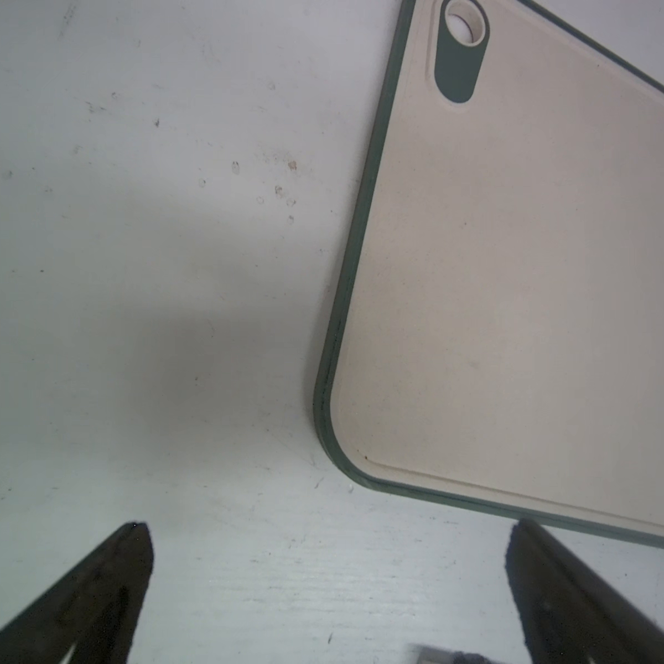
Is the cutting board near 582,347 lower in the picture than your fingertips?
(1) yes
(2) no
(2) no
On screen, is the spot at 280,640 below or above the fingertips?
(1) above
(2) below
(2) below
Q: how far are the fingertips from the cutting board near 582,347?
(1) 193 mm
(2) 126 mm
(1) 193 mm
